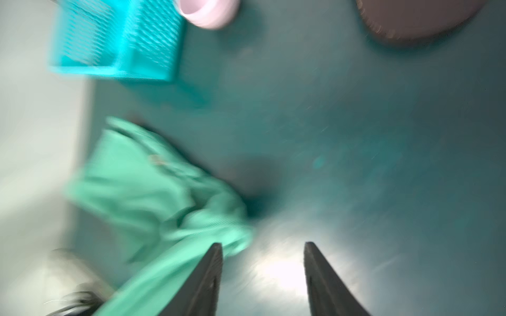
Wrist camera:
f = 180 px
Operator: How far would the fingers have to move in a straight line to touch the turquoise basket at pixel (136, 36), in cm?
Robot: 38.0 cm
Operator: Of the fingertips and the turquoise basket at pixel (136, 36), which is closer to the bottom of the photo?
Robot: the fingertips
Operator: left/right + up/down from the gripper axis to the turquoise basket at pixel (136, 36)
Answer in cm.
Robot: left: 20.8 cm / up: 12.3 cm
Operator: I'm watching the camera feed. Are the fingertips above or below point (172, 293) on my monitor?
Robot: above
